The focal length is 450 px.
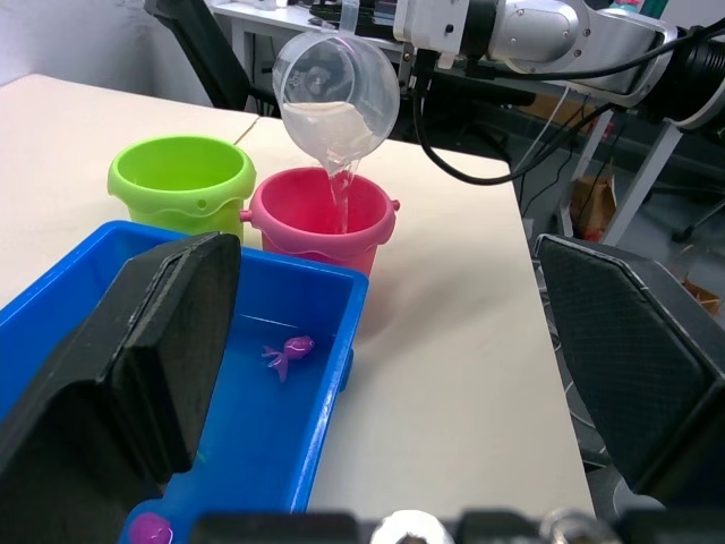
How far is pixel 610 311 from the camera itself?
0.235 feet

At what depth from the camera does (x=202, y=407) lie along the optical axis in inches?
2.87

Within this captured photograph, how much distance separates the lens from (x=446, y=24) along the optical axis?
0.27 metres

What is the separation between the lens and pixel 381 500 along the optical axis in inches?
9.50

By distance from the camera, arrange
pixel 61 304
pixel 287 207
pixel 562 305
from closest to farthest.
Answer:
pixel 562 305, pixel 61 304, pixel 287 207

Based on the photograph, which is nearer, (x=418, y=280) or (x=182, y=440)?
(x=182, y=440)

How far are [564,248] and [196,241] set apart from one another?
69 millimetres

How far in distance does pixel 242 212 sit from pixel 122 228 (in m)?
0.08

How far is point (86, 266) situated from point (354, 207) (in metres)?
0.20

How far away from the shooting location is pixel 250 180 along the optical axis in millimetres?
347

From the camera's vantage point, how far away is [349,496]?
9.43 inches

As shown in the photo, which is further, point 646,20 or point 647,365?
point 646,20

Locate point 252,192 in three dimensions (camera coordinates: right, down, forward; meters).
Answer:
(-0.084, -0.062, 0.349)

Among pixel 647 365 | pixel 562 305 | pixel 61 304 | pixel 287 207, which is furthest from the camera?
pixel 287 207

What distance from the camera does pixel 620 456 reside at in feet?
0.23

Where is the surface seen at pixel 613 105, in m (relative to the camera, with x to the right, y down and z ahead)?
(0.189, -0.123, 0.328)

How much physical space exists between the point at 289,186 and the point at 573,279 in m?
0.30

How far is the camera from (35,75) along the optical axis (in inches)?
28.86

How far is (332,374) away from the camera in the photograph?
214 millimetres

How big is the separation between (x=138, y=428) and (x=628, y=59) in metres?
0.34

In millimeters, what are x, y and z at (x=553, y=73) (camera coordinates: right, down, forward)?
(127, -131, 290)

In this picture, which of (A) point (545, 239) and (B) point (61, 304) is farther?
(B) point (61, 304)

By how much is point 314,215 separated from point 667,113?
0.899 feet
